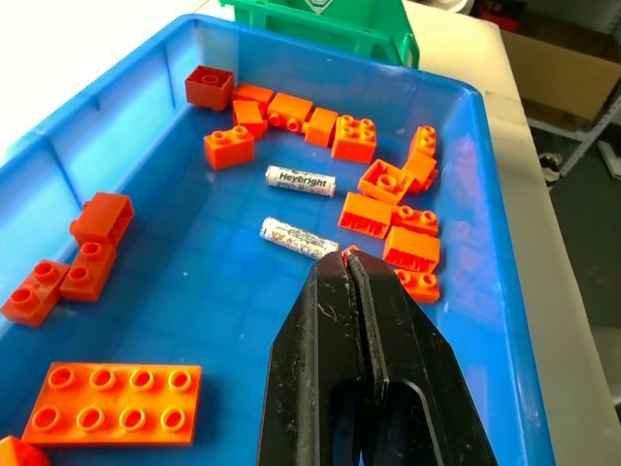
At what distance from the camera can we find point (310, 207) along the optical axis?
0.256 meters

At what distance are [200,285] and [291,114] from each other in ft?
0.512

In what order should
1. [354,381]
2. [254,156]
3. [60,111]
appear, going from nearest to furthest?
[354,381] → [60,111] → [254,156]

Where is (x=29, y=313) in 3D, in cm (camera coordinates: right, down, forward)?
(-12.4, 3.5, 16.7)

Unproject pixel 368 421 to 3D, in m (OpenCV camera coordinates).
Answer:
(0.009, 0.030, 0.061)

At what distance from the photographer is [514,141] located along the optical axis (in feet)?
1.214

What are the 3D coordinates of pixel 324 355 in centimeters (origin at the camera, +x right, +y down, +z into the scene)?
(0.2, 1.9, 6.0)

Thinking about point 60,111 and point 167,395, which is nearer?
point 167,395

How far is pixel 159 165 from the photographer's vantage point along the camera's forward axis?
0.255 m

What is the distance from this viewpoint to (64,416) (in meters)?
0.142

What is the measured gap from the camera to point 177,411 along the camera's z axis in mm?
150

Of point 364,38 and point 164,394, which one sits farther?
point 364,38

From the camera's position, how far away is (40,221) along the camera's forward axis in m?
0.184

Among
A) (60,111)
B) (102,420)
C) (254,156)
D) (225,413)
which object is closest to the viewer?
(102,420)

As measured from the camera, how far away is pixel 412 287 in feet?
0.690

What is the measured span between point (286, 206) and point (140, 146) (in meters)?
0.104

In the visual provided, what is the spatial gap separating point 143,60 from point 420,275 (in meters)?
0.212

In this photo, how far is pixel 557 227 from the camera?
30.0 cm

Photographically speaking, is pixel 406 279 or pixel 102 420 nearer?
pixel 102 420

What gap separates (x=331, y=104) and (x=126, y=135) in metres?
0.153

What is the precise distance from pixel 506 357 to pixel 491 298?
0.103ft

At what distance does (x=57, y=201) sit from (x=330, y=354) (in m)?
0.189

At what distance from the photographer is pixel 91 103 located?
19.9 cm
